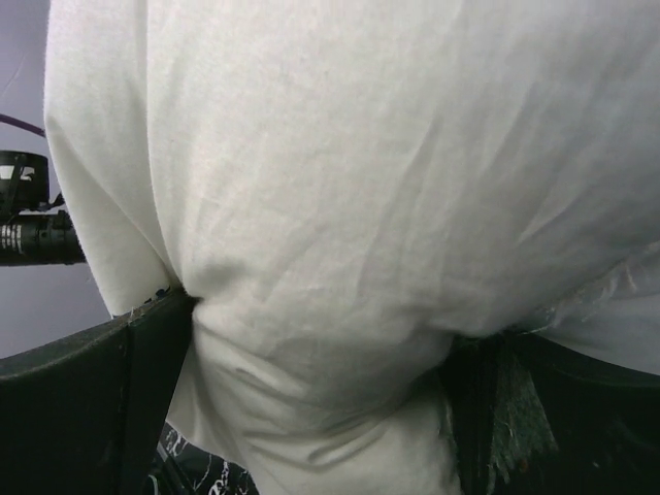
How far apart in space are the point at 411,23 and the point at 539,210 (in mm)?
50

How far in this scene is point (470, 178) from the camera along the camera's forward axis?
0.296ft

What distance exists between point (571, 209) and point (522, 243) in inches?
0.50

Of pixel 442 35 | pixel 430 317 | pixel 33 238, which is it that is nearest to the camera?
pixel 442 35

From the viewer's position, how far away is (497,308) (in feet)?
0.340

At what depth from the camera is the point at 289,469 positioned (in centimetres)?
13.6

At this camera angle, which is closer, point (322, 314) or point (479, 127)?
point (479, 127)

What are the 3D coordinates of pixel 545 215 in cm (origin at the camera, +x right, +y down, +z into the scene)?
(4.9, -0.8, 9.2)

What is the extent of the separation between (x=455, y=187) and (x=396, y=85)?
0.026m

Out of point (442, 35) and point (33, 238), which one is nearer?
point (442, 35)

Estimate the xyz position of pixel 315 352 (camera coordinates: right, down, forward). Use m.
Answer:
(-0.004, 0.028, 0.113)

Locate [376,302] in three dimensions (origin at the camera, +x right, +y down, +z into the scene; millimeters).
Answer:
(12, 13, 104)

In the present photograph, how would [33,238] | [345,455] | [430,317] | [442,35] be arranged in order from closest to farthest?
[442,35] → [430,317] → [345,455] → [33,238]

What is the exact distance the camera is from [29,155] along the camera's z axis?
417 mm

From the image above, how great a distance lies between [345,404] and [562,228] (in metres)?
0.077

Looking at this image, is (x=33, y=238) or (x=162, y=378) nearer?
(x=162, y=378)

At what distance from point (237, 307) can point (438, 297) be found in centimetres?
5.8

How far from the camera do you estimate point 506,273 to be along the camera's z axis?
9.8 centimetres

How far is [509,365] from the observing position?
10.0 cm

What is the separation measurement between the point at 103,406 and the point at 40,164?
0.432 metres

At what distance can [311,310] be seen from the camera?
10.9 centimetres

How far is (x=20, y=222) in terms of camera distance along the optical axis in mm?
417

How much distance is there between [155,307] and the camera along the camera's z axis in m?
0.129
